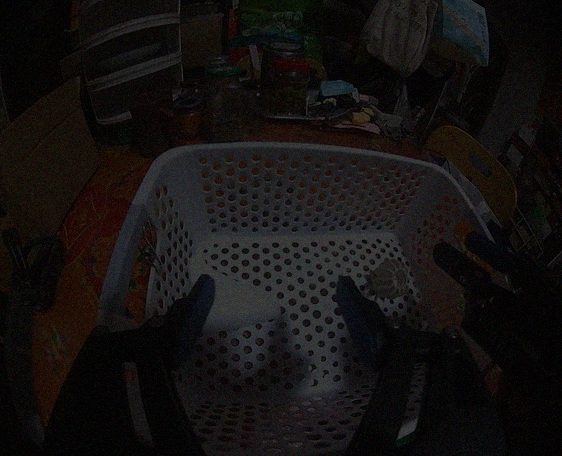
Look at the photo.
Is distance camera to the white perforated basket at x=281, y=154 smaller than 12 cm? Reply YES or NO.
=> NO
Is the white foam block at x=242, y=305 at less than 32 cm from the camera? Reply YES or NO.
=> YES
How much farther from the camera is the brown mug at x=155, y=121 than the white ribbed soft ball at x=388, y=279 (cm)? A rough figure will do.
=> 10 cm
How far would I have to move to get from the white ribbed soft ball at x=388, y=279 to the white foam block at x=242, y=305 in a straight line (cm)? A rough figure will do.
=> 15 cm
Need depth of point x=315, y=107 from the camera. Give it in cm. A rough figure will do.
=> 46 cm
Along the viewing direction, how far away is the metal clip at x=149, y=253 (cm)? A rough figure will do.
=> 13 cm
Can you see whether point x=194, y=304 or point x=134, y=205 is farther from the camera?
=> Point x=134, y=205
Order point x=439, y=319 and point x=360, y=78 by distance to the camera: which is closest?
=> Point x=439, y=319
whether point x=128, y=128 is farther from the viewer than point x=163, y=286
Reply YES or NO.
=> YES
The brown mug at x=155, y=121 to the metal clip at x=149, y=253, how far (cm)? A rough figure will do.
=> 29 cm
